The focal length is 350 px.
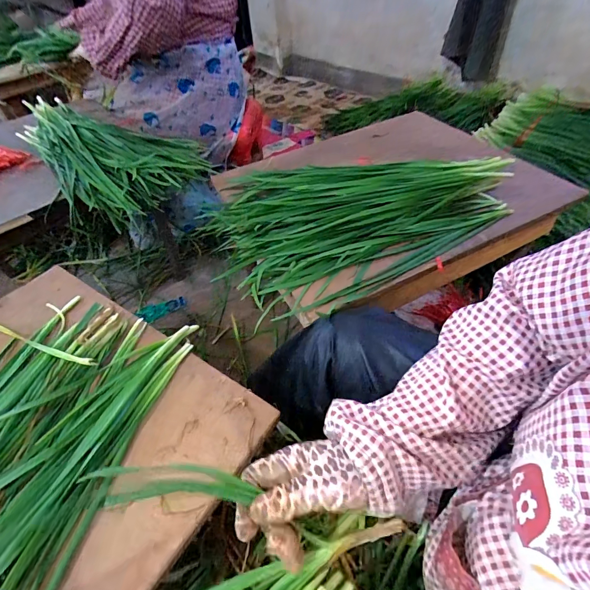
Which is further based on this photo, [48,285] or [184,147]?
[184,147]

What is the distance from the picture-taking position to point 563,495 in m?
0.217

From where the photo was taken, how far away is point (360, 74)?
2.063 metres

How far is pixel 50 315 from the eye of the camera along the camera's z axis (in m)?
0.592

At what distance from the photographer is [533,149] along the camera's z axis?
1.114 metres

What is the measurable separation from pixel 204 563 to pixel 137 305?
2.483 ft

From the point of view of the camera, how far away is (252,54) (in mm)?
2416

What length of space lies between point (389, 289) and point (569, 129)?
3.878 ft

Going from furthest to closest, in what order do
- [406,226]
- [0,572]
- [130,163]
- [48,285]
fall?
1. [130,163]
2. [48,285]
3. [406,226]
4. [0,572]

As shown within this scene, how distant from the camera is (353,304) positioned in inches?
19.73

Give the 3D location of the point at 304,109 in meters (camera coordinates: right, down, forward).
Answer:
(0.054, -1.026, 1.937)

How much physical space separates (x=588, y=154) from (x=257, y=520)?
1.431 meters

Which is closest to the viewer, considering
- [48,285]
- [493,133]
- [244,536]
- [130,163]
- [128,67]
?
[244,536]

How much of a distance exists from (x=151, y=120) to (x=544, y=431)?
1177 mm

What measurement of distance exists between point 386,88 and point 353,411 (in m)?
2.292

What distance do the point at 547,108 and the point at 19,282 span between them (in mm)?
1951

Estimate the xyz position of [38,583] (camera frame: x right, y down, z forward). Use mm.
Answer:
(-252, 284, 345)

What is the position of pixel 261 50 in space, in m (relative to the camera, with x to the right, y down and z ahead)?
(-0.228, -1.663, 2.388)

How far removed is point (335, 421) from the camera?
30.6cm

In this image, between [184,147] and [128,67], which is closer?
[184,147]

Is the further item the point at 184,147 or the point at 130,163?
the point at 184,147

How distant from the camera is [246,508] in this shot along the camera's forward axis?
274 millimetres

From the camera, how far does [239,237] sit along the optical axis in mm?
617
